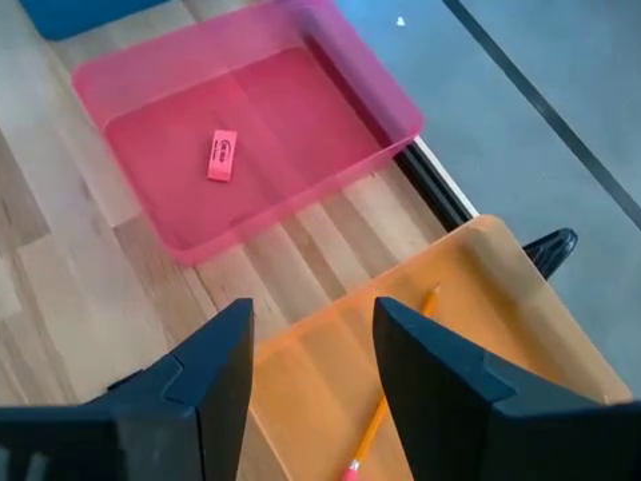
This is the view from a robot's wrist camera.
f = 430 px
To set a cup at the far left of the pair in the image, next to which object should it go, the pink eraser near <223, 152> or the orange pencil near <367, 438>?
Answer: The pink eraser.
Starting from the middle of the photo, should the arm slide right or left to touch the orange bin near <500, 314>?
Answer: Right.
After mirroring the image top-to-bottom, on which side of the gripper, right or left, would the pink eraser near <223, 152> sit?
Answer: Left.
